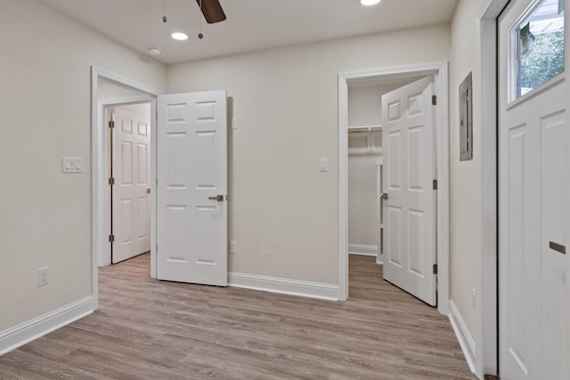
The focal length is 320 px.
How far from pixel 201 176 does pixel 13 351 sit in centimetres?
201

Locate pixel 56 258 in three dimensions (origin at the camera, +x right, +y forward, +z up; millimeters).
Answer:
(-1781, 2425, -531)

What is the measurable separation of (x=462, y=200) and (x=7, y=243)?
10.3 feet

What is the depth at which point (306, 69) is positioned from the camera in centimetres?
313

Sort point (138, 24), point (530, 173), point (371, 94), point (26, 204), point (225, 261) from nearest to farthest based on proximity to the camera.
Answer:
1. point (530, 173)
2. point (26, 204)
3. point (138, 24)
4. point (225, 261)
5. point (371, 94)

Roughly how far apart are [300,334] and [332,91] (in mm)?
2128

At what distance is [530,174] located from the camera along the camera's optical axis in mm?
1469

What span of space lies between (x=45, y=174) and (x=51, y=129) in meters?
0.35

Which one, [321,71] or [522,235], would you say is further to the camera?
[321,71]

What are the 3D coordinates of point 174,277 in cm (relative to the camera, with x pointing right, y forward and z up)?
(-121, 348, -96)

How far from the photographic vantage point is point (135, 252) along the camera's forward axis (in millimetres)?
4579

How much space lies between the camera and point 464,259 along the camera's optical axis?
230cm

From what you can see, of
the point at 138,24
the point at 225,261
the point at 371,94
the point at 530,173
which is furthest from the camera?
the point at 371,94

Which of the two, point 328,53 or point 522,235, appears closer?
point 522,235

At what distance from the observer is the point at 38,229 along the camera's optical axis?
2.28m

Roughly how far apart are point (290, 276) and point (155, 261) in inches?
61.1

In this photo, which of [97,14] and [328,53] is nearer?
[97,14]

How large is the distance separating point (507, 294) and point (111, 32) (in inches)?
137

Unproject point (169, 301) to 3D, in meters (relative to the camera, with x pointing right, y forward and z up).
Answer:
(-1.07, 2.94, -1.03)

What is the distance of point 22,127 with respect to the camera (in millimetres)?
2155

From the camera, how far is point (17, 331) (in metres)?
2.12

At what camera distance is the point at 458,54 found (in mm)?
2449

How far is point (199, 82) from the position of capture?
3501 mm
